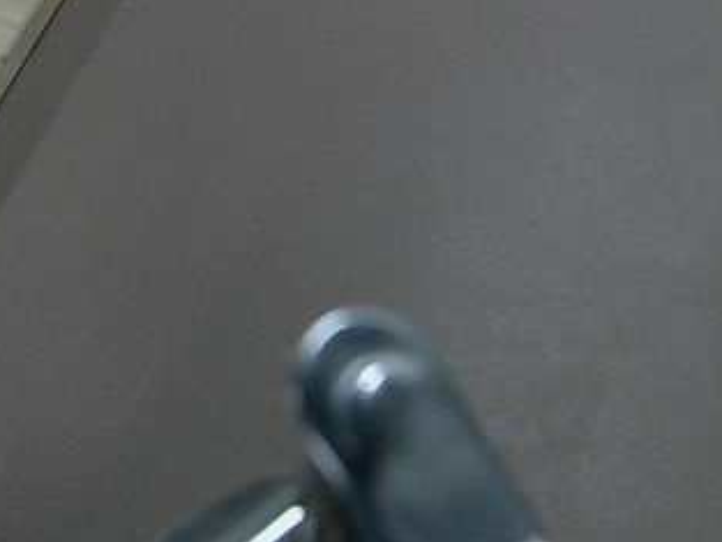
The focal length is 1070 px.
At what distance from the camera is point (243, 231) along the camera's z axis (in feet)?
1.12

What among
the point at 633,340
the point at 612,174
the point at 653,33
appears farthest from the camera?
the point at 653,33

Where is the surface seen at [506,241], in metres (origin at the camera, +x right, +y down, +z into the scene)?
(0.046, -0.010, 0.350)

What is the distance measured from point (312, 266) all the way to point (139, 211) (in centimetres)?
5.9

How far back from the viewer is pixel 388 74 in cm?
38.3

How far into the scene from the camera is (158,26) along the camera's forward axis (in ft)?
1.25

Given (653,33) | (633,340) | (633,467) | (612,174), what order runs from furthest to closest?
(653,33) > (612,174) > (633,340) > (633,467)

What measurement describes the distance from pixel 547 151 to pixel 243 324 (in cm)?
12.4

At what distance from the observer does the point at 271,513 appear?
245 mm

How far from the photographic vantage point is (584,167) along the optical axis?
37.0 cm

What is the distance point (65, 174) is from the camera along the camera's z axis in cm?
34.4

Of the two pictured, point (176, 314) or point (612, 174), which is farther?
point (612, 174)

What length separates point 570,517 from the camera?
30.5 cm

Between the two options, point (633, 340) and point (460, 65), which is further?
point (460, 65)

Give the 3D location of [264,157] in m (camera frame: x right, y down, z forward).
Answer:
(-0.032, -0.038, 0.357)

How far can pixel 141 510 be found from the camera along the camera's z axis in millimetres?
289

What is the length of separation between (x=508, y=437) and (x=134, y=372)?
4.27 inches

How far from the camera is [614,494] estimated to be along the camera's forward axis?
1.018ft

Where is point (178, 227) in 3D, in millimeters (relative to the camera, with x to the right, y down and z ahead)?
(-58, -14, 338)

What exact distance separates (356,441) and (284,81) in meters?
0.19

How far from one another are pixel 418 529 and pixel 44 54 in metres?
0.24

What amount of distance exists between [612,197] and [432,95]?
0.229 feet

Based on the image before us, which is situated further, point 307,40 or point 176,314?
point 307,40
